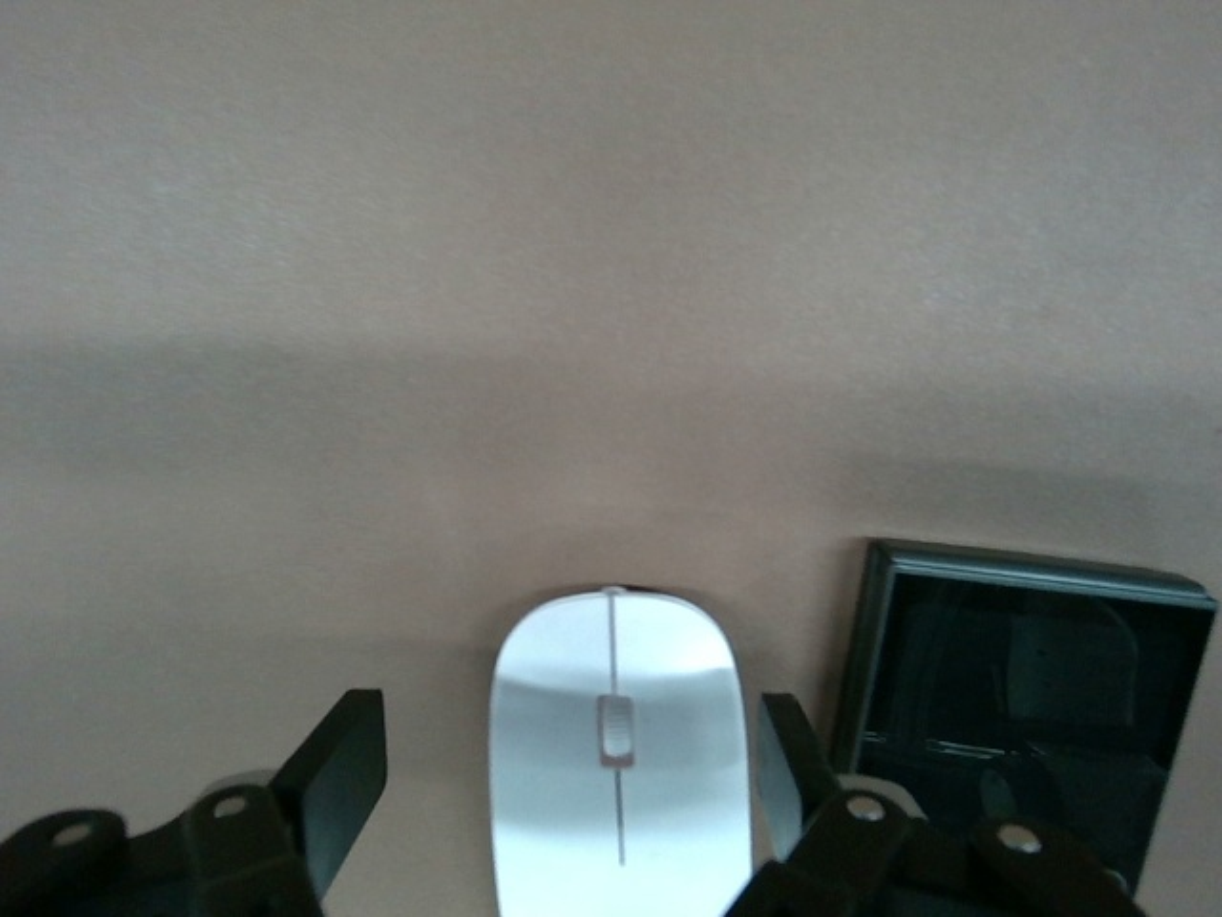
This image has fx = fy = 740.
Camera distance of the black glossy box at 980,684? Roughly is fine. 16 cm
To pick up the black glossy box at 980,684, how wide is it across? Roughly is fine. 8 cm
